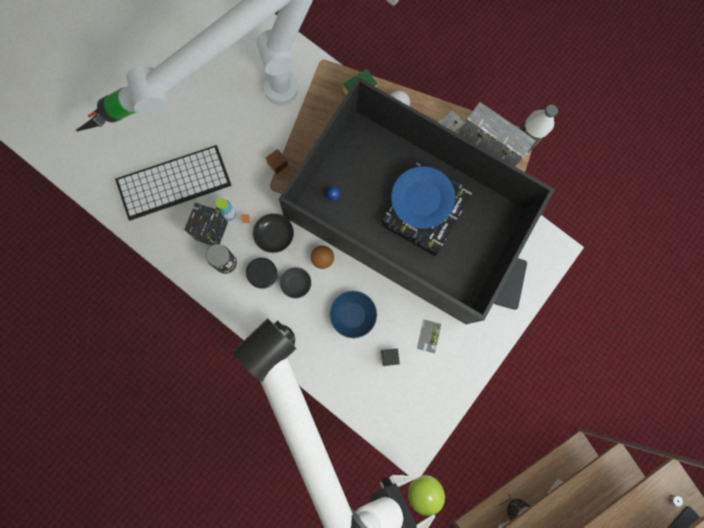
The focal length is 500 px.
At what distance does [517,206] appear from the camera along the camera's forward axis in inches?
58.39

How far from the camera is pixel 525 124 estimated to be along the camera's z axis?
138.7 cm

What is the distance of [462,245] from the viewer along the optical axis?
1452mm

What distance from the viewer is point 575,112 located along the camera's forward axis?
7.609 feet

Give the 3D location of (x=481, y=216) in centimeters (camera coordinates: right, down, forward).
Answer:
(38.0, -14.0, 147.2)

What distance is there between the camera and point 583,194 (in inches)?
88.51

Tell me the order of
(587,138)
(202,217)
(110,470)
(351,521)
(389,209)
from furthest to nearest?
(587,138) → (110,470) → (389,209) → (202,217) → (351,521)

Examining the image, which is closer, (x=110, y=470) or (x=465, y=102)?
(x=110, y=470)

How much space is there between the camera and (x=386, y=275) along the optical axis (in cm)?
139.9

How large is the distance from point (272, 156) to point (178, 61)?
36.4 centimetres

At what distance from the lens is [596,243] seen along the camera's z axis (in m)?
2.209

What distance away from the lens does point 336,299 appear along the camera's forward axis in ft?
4.503

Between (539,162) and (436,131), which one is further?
(539,162)

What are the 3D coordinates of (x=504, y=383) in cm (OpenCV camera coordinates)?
(63.0, 49.2, 207.8)

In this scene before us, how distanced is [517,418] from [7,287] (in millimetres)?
2144

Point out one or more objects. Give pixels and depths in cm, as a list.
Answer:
- bowl (296, 282): 140.8 cm
- plate (423, 197): 139.7 cm
- cube (276, 161): 142.6 cm
- block (390, 357): 134.5 cm

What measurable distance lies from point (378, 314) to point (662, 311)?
1474 mm

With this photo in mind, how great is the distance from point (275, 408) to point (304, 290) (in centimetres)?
67.5
